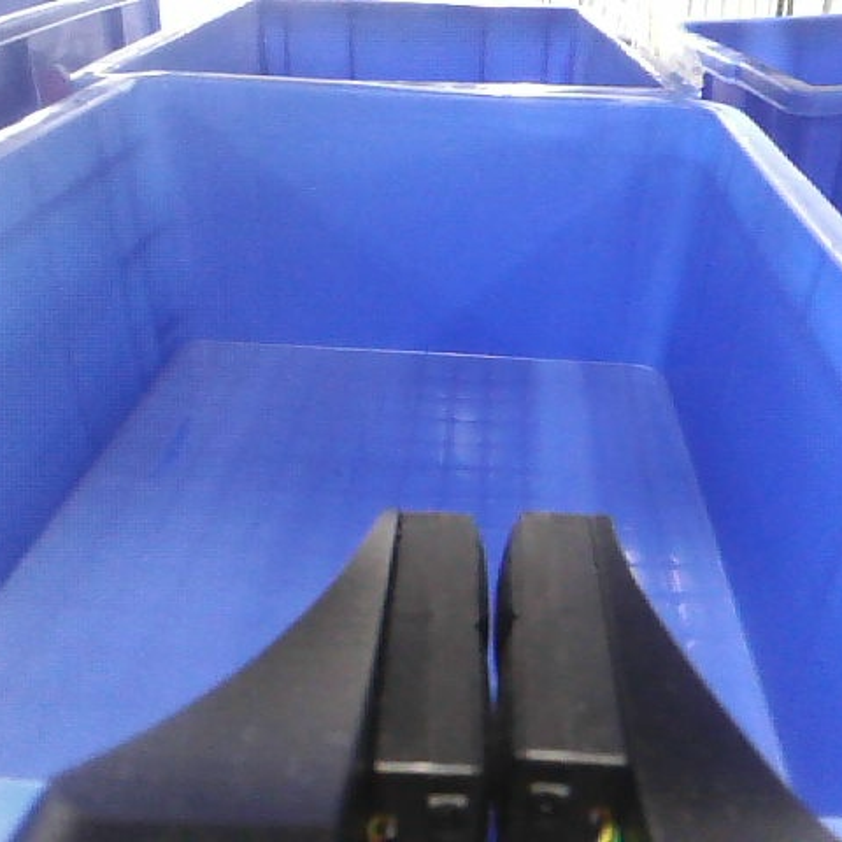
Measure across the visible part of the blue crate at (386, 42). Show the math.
Actual size ≈ 36.9 cm
Edge pixels: (145, 40), (622, 44)
Size in pixels = √((622 − 145)² + (44 − 40)²) = 477 px
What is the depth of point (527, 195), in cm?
47.8
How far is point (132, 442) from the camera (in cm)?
43.6
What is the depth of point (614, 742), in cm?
7.3
